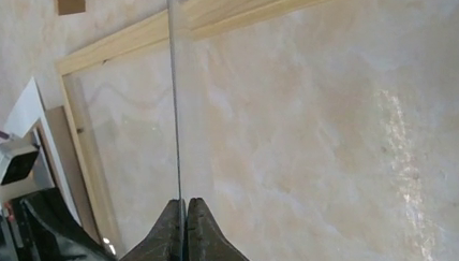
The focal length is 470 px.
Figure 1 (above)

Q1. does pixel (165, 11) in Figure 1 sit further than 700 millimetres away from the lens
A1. No.

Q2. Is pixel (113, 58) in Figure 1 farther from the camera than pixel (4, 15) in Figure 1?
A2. No.

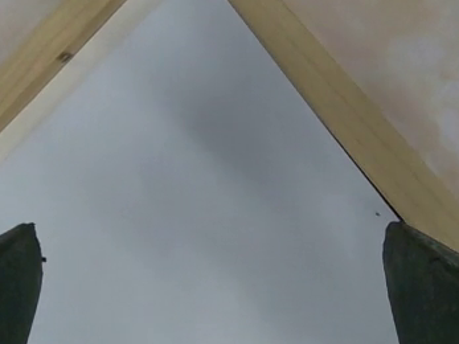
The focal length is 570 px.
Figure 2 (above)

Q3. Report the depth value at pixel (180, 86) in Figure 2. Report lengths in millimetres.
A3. 209 millimetres.

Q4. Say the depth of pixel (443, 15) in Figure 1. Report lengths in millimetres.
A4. 163 millimetres.

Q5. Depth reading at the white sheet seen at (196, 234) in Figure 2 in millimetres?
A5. 209 millimetres.

